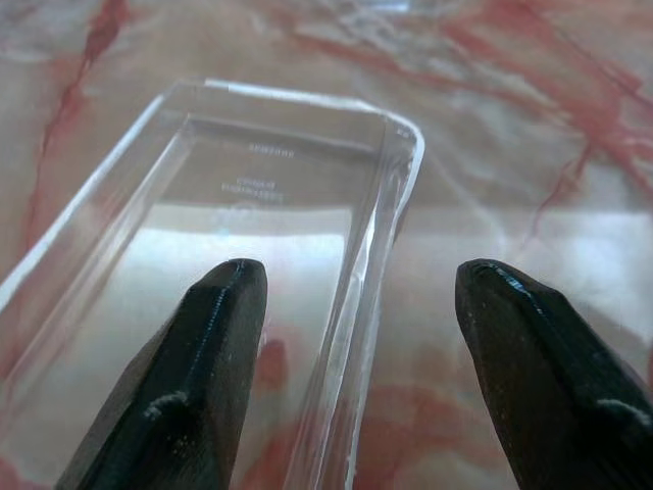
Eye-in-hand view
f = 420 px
- How far is the tray at <274, 184> from me, looking through this camera (cm)? Reply in plain English. (Use "unknown" if it's out of view.)
- Close to 14.5cm.
- How much distance separates the camera from the point at <288, 229> (cm)? Reply in plain English.
- Roughly 13.4cm.
- Check whether the distance from the camera to the point at <86, 208> is below 30cm.
- Yep
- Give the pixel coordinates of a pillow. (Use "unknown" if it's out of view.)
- unknown
